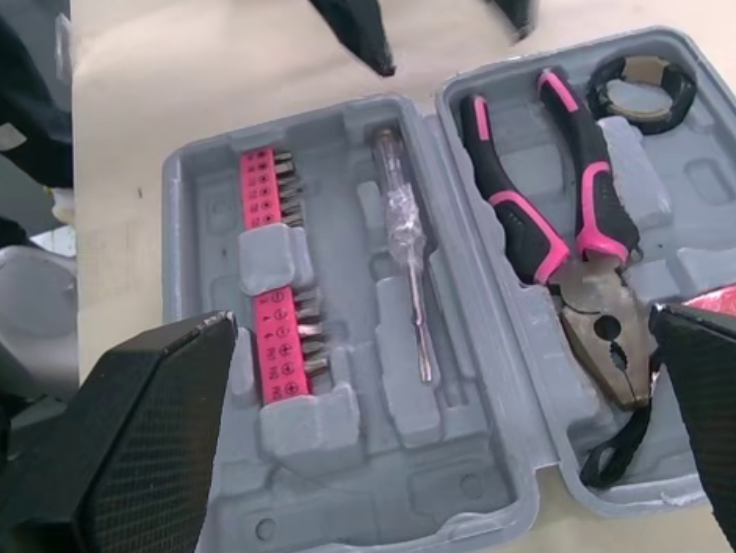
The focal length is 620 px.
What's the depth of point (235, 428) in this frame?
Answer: About 0.228 m.
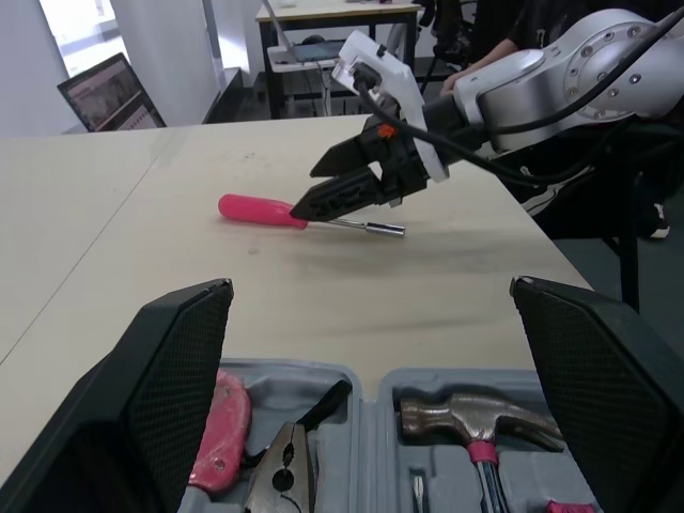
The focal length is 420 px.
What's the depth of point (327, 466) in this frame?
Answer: About 0.178 m.
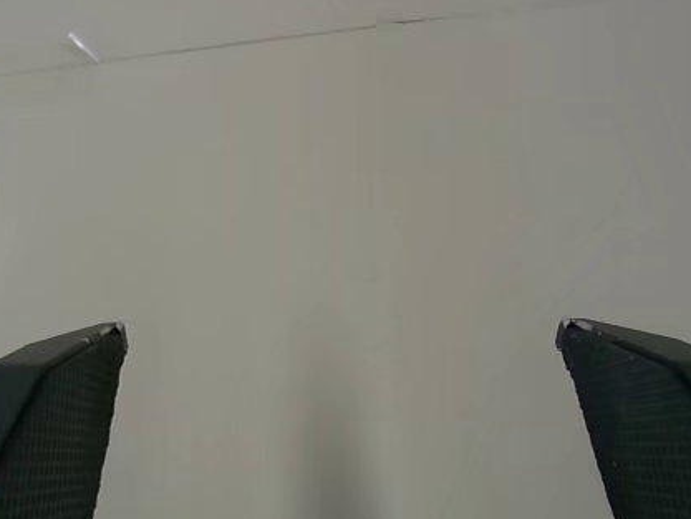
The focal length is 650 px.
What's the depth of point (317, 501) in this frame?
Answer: About 0.157 m.
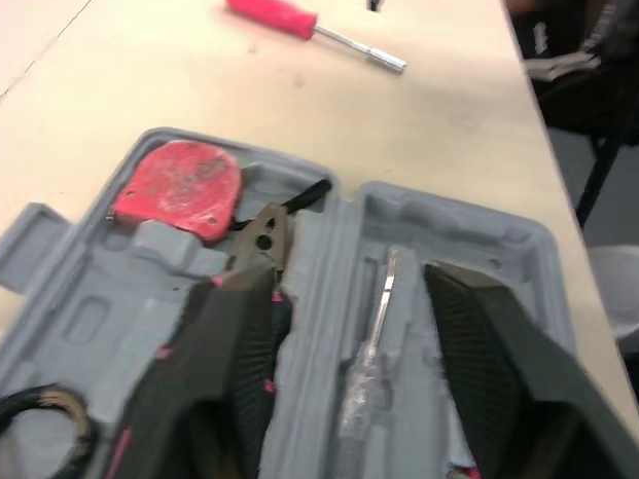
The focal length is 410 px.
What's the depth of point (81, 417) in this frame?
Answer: About 0.157 m.
